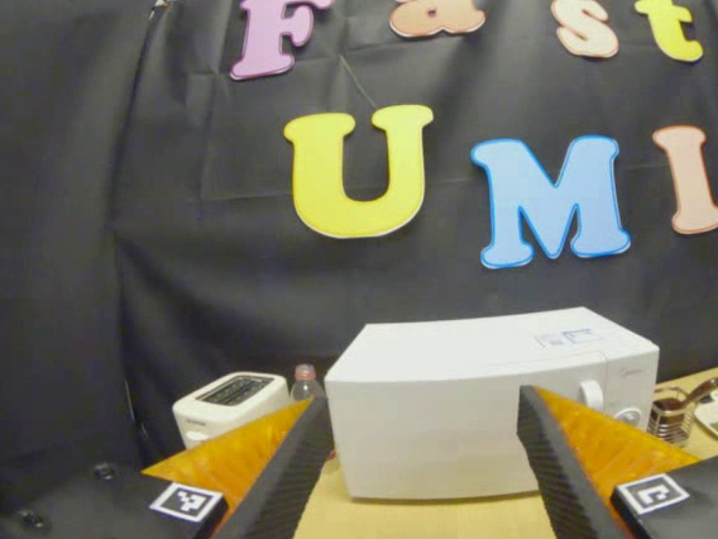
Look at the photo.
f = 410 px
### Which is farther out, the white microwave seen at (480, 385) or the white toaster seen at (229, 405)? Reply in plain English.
Between the white microwave seen at (480, 385) and the white toaster seen at (229, 405), the greater distance from the camera belongs to the white toaster.

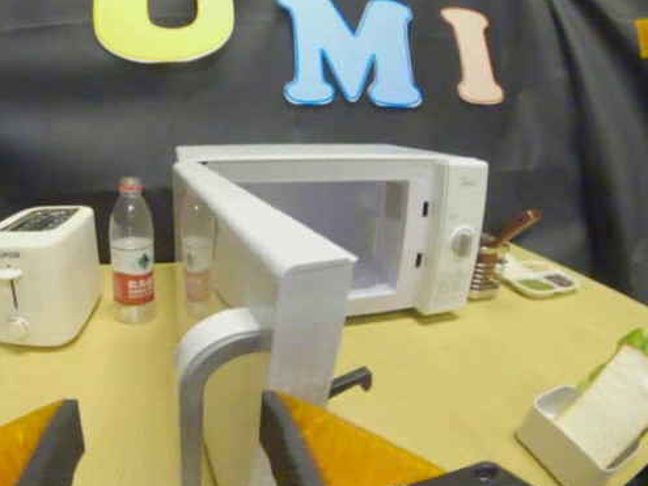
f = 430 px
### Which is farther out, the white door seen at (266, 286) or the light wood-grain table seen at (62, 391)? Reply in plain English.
Between the white door seen at (266, 286) and the light wood-grain table seen at (62, 391), the greater distance from the camera belongs to the light wood-grain table.

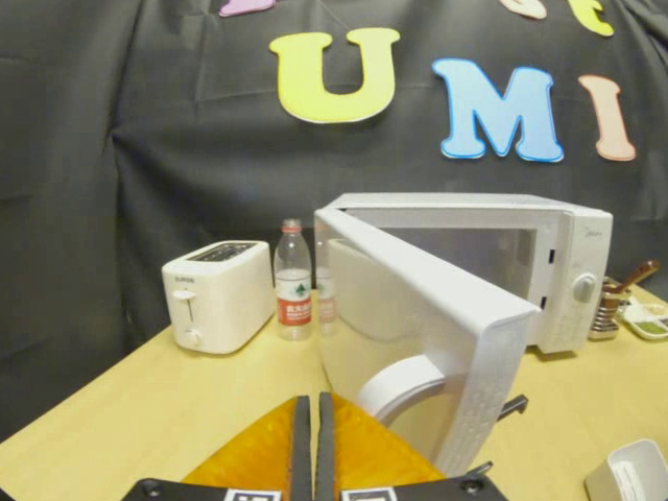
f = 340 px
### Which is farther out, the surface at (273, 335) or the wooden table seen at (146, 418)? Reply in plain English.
Between the surface at (273, 335) and the wooden table seen at (146, 418), the greater distance from the camera belongs to the surface at (273, 335).

